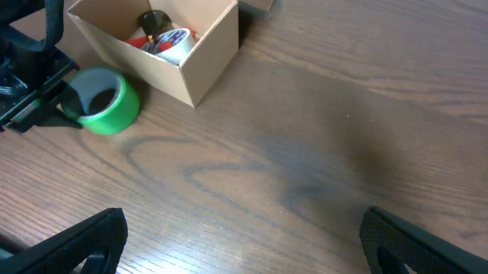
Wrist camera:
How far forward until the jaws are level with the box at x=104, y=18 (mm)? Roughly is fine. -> 339 mm
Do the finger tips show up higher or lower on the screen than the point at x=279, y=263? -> higher
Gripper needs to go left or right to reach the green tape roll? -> left
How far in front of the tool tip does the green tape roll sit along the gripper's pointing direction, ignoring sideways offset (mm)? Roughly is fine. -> 229 mm
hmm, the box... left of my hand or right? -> left
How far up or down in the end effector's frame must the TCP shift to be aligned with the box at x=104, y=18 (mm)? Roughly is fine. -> up: 79 mm
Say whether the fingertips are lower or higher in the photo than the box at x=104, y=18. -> lower
